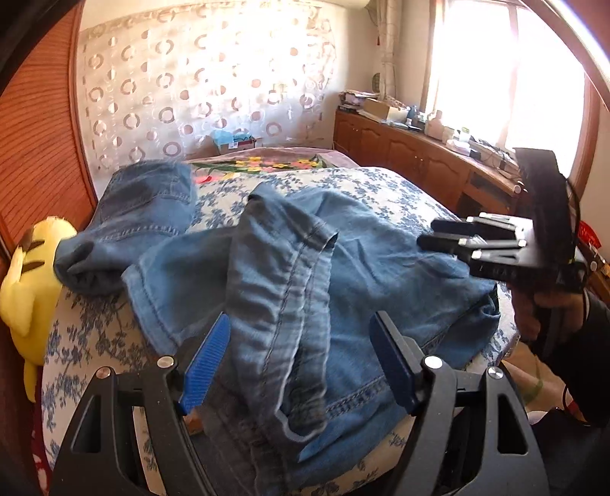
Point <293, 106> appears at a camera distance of one hundred eighty-one centimetres.
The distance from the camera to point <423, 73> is one hundred thirty-two centimetres.
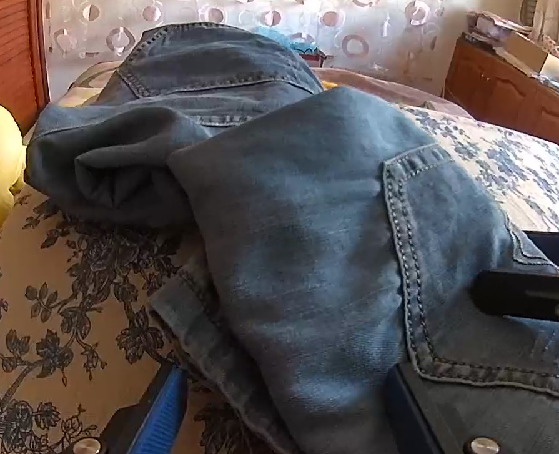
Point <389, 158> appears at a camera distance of fifteen centimetres.
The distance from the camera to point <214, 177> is fourteen centimetres.
